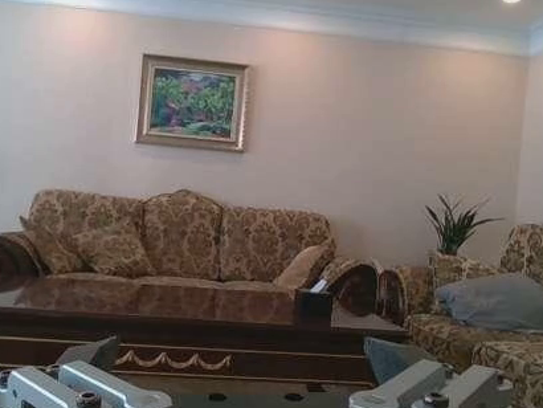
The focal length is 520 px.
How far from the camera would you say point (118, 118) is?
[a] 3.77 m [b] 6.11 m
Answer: a
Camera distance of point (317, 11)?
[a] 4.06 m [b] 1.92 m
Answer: a
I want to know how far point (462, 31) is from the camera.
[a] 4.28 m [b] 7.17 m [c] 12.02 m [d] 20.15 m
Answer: a
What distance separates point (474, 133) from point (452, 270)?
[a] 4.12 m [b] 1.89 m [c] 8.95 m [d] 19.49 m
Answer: b
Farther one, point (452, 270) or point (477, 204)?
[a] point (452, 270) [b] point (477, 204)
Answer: b
